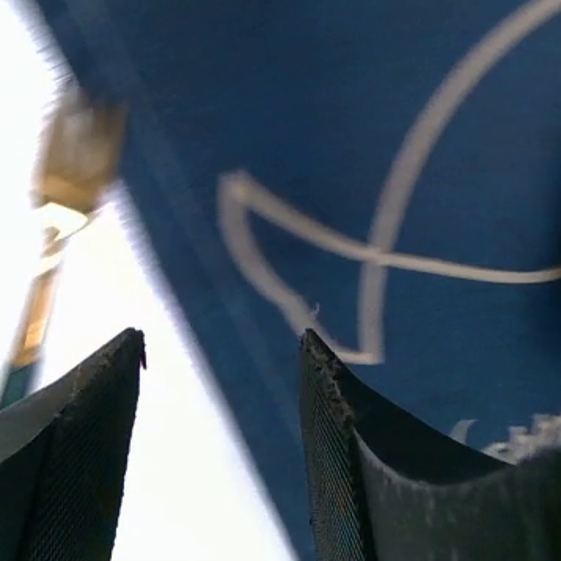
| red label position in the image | No red label in view. |
| the gold fork distance (gripper tips) | 0.094 meters. |
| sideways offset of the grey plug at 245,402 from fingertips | Grey plug not visible. |
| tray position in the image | Tray not found. |
